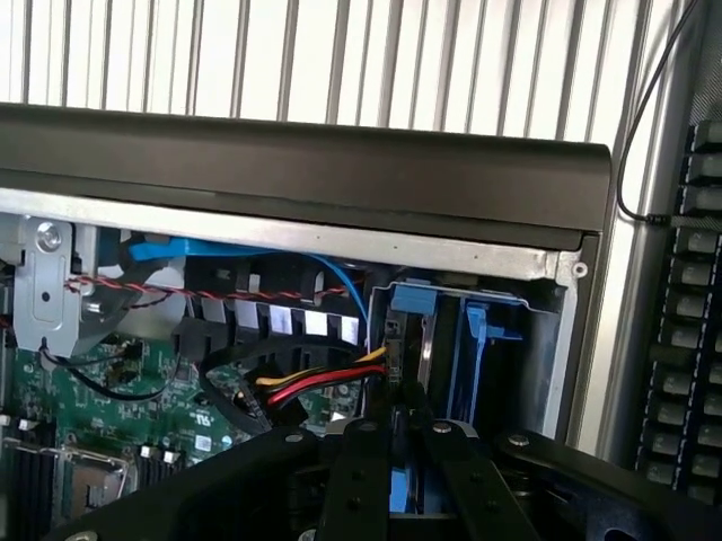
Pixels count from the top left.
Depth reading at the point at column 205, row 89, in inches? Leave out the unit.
14.0
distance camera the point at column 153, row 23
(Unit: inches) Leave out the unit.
14.1
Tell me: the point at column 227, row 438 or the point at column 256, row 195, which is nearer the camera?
point at column 256, row 195
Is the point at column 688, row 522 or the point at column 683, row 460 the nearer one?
point at column 688, row 522
